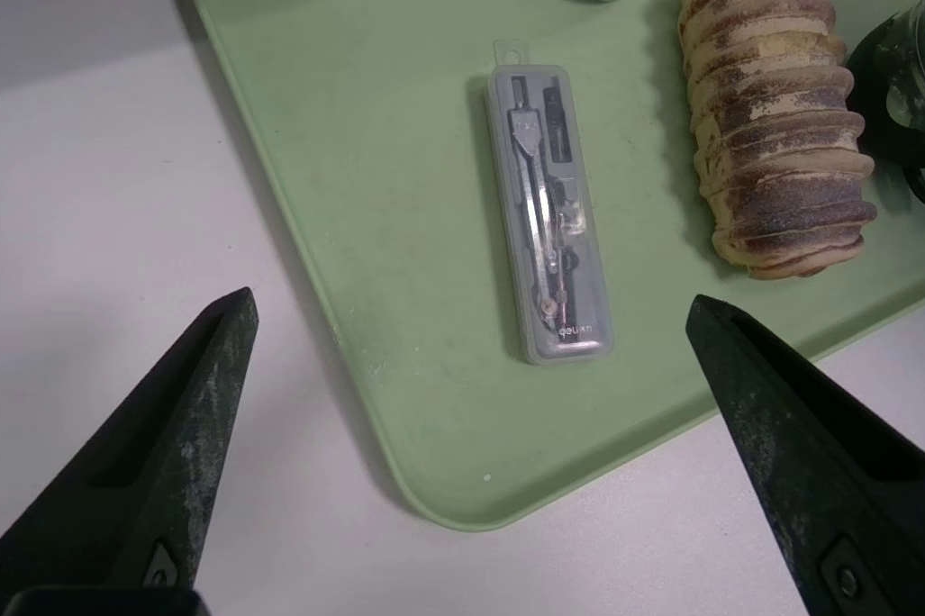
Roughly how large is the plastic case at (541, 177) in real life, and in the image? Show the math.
True size: about 12.4 cm
Opposite edges: (522, 65), (572, 359)
Apparent size = sqrt((572 - 522)^2 + (359 - 65)^2) = 298 px
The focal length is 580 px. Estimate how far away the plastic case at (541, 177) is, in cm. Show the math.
Depth = focal length * true size / apparent size = 580 * 12.4 / 298 = 24.1 cm
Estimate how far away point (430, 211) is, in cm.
23.8
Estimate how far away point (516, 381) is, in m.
0.234
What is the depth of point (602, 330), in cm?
23.1
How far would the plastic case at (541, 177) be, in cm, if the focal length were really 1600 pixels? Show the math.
Depth = focal length * true size / apparent size = 1600 * 12.4 / 298 = 66.6 cm
